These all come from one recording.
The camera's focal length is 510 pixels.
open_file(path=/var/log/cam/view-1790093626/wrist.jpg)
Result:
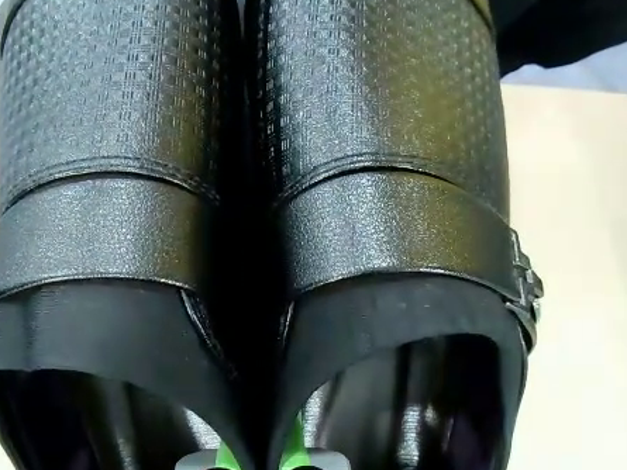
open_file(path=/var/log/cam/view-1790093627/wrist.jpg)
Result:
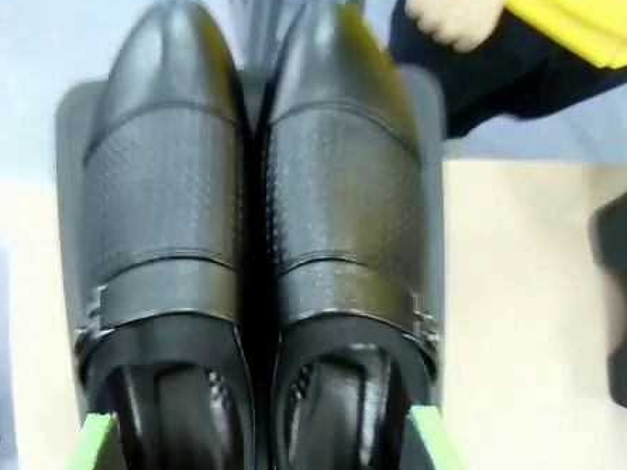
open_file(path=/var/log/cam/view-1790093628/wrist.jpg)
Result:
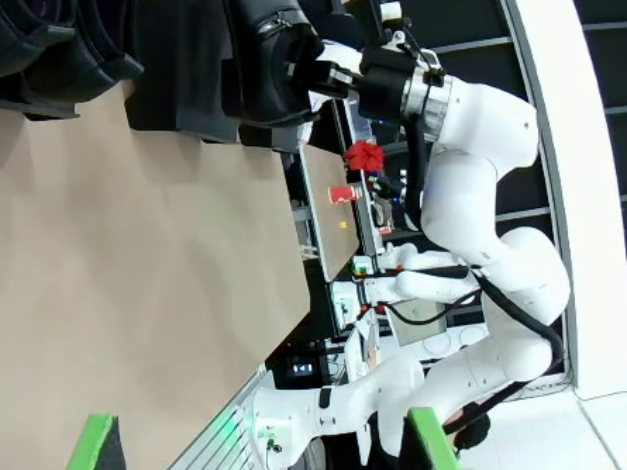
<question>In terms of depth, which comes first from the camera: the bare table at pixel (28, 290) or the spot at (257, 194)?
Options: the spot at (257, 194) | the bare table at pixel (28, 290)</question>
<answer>the bare table at pixel (28, 290)</answer>
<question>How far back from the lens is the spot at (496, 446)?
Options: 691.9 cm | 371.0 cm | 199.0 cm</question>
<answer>371.0 cm</answer>
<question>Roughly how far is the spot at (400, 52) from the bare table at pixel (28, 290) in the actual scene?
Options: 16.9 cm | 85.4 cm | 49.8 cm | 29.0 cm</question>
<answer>49.8 cm</answer>
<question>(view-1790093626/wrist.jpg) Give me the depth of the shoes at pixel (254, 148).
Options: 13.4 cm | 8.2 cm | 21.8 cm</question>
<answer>13.4 cm</answer>
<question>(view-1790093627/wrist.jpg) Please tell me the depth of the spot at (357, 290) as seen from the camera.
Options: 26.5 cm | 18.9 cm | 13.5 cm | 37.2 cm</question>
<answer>18.9 cm</answer>
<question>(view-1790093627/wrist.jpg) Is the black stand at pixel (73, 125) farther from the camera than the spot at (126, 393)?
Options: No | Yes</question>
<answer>Yes</answer>
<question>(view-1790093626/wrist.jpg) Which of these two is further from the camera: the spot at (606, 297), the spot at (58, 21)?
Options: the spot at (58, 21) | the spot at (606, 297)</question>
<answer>the spot at (606, 297)</answer>
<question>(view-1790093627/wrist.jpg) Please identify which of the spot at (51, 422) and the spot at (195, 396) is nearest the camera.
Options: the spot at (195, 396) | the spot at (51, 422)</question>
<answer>the spot at (195, 396)</answer>
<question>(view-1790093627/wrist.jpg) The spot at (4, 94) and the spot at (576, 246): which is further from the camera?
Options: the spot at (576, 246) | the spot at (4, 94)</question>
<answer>the spot at (4, 94)</answer>
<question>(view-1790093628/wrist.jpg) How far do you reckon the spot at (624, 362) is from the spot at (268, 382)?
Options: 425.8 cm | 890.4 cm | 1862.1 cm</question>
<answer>425.8 cm</answer>
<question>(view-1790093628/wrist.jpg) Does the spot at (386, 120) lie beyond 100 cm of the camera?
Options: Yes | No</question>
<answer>No</answer>
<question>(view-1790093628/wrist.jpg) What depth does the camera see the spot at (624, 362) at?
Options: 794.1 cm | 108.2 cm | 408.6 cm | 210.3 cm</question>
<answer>408.6 cm</answer>
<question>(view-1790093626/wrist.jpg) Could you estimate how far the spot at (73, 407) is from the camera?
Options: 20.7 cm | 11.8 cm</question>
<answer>11.8 cm</answer>
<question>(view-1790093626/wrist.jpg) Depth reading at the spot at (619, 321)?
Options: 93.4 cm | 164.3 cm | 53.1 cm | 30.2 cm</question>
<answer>30.2 cm</answer>
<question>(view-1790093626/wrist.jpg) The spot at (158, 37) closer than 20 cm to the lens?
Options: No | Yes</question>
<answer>Yes</answer>
